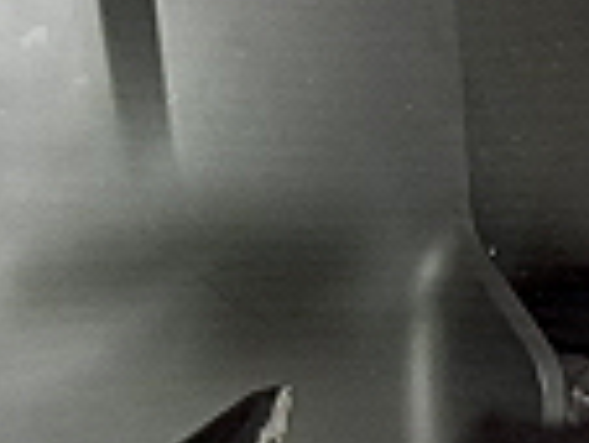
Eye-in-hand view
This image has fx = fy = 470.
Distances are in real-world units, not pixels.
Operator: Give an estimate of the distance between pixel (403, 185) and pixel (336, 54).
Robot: 5.9 cm
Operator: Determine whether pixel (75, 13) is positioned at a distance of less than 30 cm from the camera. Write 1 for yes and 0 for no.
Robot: 1
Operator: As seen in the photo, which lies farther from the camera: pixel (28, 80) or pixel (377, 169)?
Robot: Pixel (377, 169)
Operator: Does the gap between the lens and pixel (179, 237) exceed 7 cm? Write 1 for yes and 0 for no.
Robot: 1
